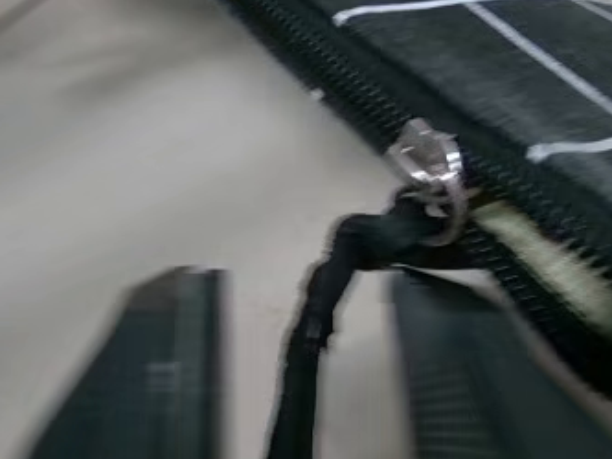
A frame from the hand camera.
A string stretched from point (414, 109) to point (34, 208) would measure 14 cm.
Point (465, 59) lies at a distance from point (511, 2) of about 3 cm.
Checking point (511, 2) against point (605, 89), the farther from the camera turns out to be point (511, 2).
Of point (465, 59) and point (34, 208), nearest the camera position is point (465, 59).
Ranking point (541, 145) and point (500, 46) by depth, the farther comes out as point (500, 46).
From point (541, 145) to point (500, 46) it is 3 cm.
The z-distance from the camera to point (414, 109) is 11 cm.
